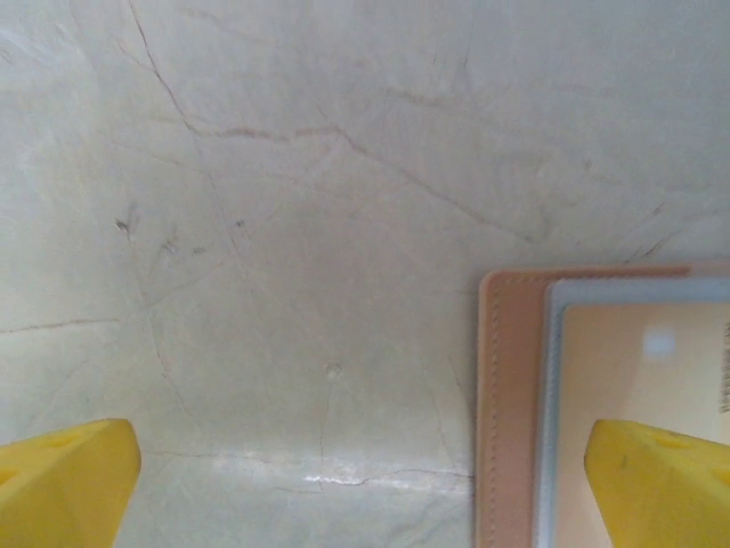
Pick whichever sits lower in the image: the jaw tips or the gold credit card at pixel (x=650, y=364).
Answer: The jaw tips
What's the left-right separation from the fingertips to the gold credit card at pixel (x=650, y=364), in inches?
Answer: Right by 3.2 inches
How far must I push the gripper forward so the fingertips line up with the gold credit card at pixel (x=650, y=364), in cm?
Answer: Approximately 3.3 centimetres
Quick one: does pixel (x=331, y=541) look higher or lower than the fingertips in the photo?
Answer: Lower
